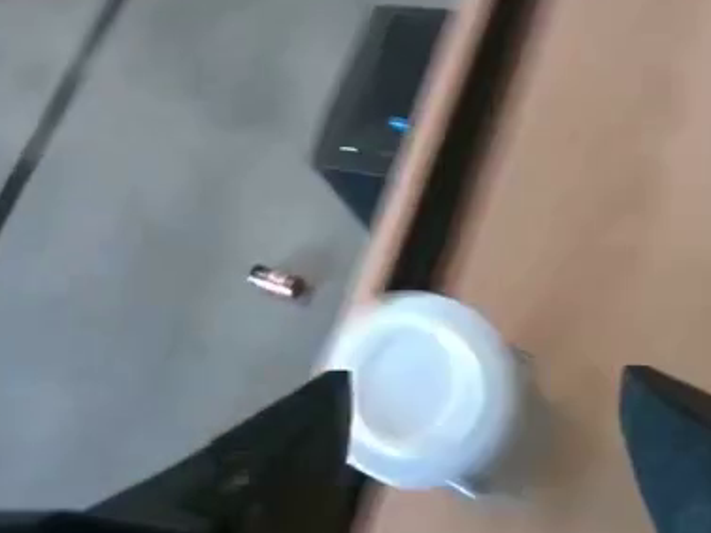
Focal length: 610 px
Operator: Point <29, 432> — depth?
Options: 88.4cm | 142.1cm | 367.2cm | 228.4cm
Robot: 142.1cm
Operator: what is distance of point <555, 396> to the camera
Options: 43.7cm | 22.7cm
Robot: 22.7cm
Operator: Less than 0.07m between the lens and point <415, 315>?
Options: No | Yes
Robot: No
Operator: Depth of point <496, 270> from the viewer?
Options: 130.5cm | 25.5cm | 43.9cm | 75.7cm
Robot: 25.5cm
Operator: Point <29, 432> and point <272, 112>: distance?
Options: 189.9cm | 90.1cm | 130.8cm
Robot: 90.1cm
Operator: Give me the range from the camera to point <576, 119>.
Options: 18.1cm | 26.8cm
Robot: 26.8cm
